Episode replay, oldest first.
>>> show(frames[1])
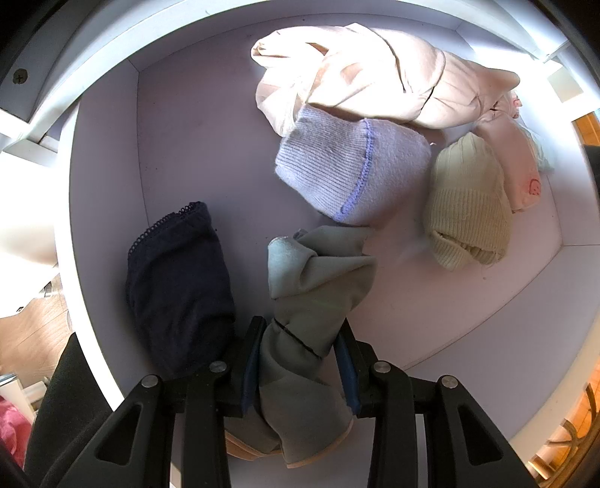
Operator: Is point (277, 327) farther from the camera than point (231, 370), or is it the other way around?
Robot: point (277, 327)
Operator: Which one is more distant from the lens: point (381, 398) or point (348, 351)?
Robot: point (348, 351)
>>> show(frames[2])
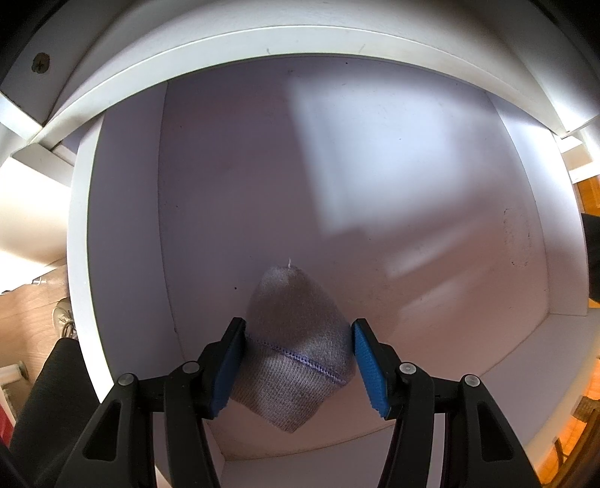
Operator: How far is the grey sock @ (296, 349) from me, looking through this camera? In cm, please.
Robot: 9.9 centimeters
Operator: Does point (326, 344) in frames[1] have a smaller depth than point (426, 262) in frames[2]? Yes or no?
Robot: yes
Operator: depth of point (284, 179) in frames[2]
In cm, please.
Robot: 13.7 centimeters
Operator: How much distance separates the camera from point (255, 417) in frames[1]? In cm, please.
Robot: 8.5 centimeters
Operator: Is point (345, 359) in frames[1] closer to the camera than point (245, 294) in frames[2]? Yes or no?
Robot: yes
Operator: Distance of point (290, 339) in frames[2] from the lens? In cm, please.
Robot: 10.1 centimeters
